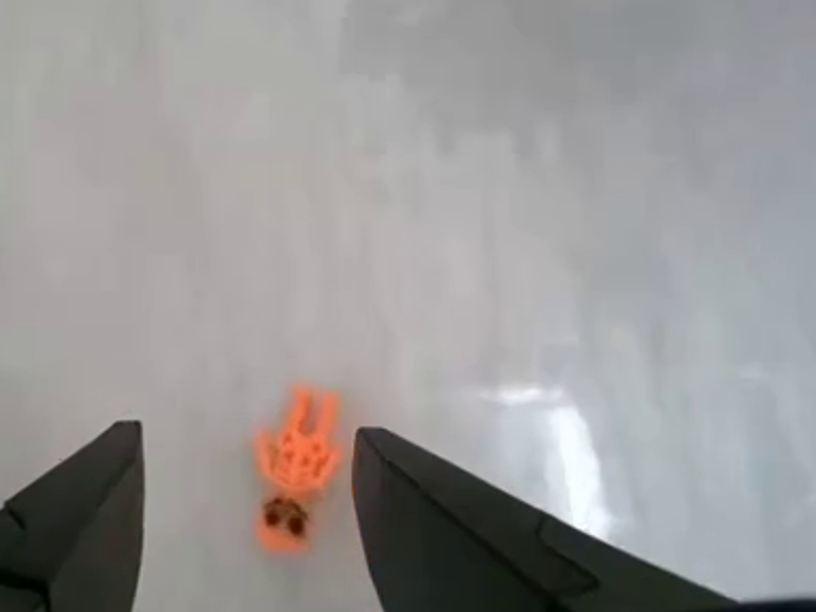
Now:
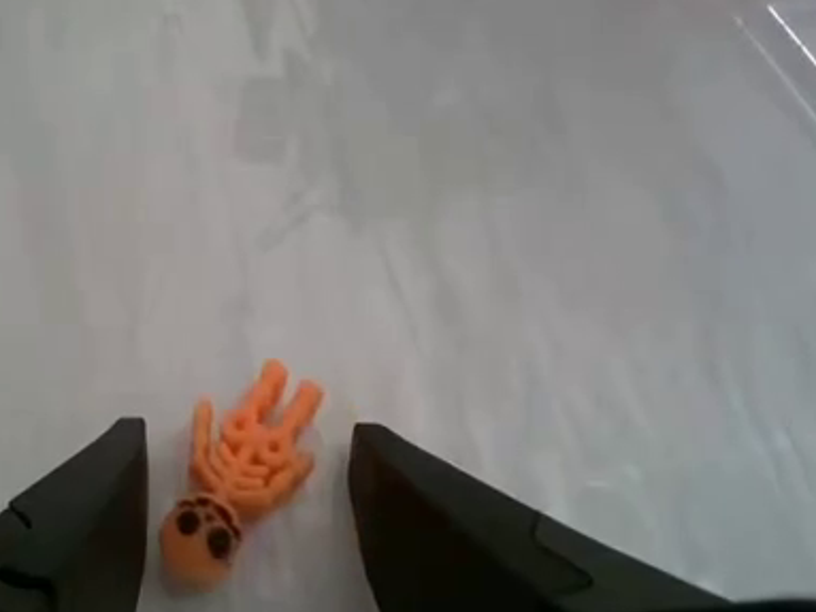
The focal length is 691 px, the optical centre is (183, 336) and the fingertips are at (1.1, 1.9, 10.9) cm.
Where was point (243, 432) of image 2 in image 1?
[290, 440]
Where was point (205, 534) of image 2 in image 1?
[286, 525]
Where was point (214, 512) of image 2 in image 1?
[289, 508]
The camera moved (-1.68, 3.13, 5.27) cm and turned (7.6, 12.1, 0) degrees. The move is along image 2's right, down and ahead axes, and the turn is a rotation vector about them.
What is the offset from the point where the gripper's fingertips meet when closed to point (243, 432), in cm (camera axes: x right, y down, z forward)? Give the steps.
Match in image 1: (290, 440)
Lens distortion: small
Corrected for the turn = (290, 440) rotated by (-7.6, -12.1, 0) degrees = (144, 535)
Disparity in y = 535 - 432 = 103 px
Pixels from centre = 535 - 336 = 199 px
Depth = (focal length * move down - pixels from centre * move ahead) / disparity = (691 * 3.13 - 199 * 5.27) / 103 = (2162.83 - 1048.73) / 103 = 1114.1 / 103 = 10.8 cm
Right of the camera = (x - centre x) * depth / focal length = (243 - 183) * 10.8 / 691 = 0.9 cm
Down from the camera = (y - centre y) * depth / focal length = (432 - 336) * 10.8 / 691 = 1.5 cm
From the fingertips = (right, down, depth) - fingertips = (0.9, 1.5, 10.8) - (1.1, 1.9, 10.9) = (-0.2, -0.4, -0.1) cm
Between the fingers? yes
